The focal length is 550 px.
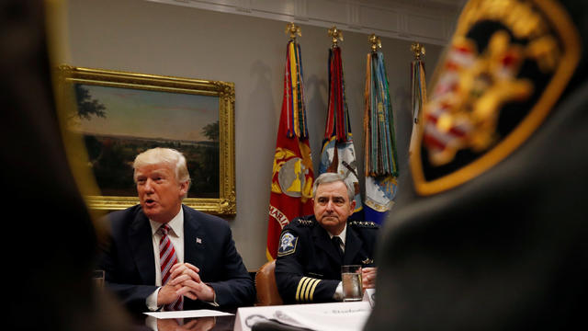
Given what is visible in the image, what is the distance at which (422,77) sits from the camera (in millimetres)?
6410

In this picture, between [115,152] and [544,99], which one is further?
[115,152]

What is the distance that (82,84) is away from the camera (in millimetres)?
5234

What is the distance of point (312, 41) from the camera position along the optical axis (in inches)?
249

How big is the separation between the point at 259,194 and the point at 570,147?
5589 millimetres

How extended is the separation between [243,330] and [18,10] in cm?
139

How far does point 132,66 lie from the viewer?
5.50 m

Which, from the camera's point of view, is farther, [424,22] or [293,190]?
[424,22]

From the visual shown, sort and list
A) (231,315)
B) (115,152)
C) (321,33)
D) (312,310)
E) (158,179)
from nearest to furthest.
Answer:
(312,310)
(231,315)
(158,179)
(115,152)
(321,33)

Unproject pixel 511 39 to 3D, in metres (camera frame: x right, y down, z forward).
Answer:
(0.18, -0.10, 0.45)

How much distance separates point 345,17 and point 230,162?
89.3 inches

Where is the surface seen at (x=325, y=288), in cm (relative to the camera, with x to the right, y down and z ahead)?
(17, 68, 306)

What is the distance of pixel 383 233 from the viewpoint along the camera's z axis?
0.52 metres

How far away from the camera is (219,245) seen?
3318 millimetres

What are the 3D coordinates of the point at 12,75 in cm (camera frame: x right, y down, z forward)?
(-19, -6, 37)

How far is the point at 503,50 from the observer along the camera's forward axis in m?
0.45

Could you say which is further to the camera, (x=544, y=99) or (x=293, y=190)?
(x=293, y=190)

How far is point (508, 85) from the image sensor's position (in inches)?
17.4

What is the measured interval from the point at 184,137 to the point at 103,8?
4.86 ft

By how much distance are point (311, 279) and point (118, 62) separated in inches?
132

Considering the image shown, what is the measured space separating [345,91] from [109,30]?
2.64m

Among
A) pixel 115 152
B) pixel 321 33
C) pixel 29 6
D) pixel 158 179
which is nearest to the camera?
pixel 29 6

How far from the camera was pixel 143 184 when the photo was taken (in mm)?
3305
